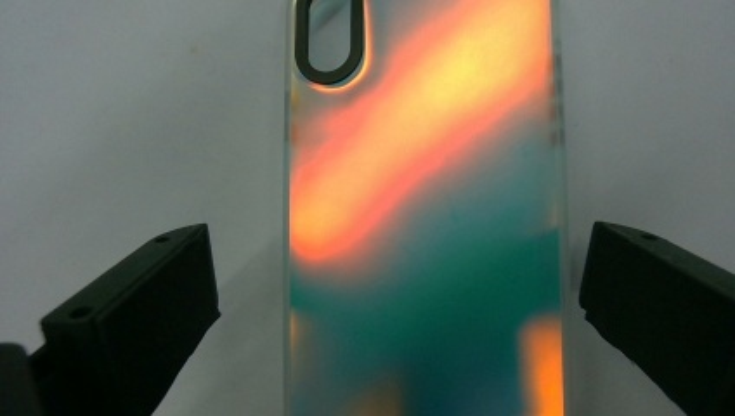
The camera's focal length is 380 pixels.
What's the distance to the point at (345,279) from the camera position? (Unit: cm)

It's about 11.0 centimetres away.

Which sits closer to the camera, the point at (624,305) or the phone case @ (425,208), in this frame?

The point at (624,305), I think.

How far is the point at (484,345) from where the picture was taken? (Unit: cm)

Depth: 10.3 centimetres.

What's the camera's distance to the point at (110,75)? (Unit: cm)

Maybe 12.8 centimetres.

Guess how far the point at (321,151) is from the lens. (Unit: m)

0.114 metres, roughly.

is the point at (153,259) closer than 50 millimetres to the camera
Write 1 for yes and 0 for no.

0

